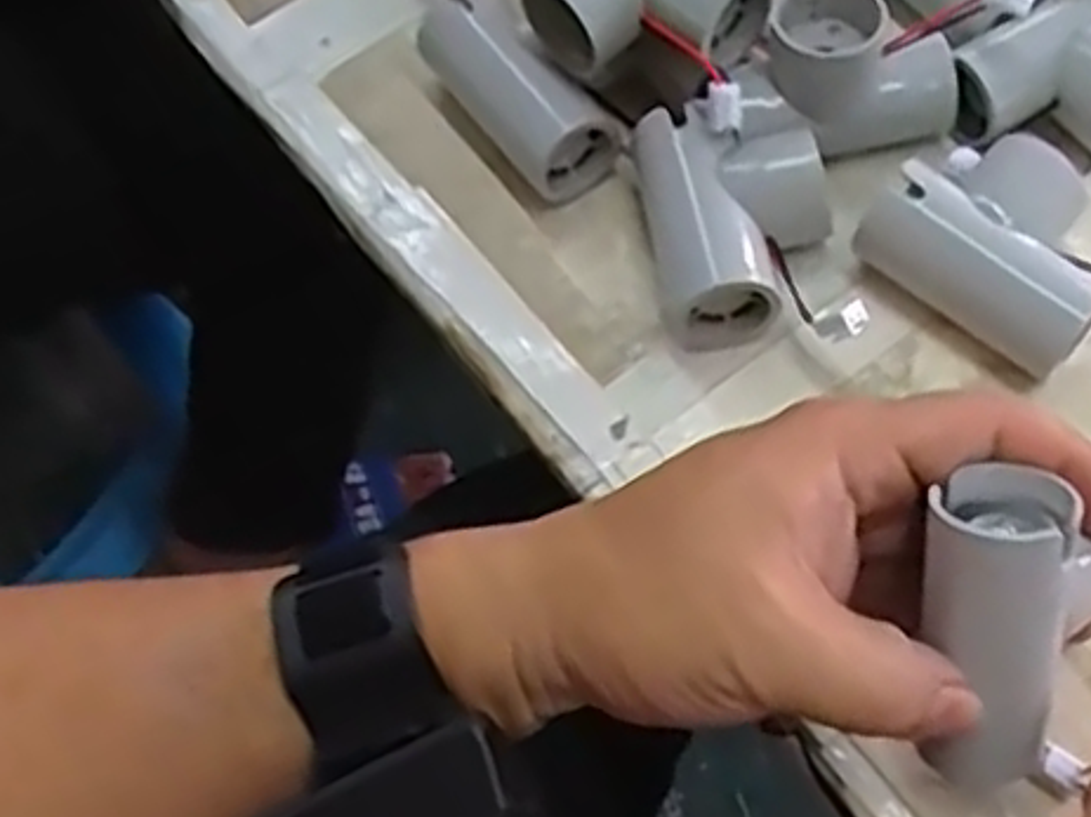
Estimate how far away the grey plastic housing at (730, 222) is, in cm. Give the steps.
Opposite edges: (738, 98), (738, 342)
Real size ≈ 7.6 cm
Apparent size = 342 - 98 = 244 px
Focal length ≈ 1330 px
Depth = focal length · real size / apparent size = 1330 · 7.6 / 244 = 41.4 cm
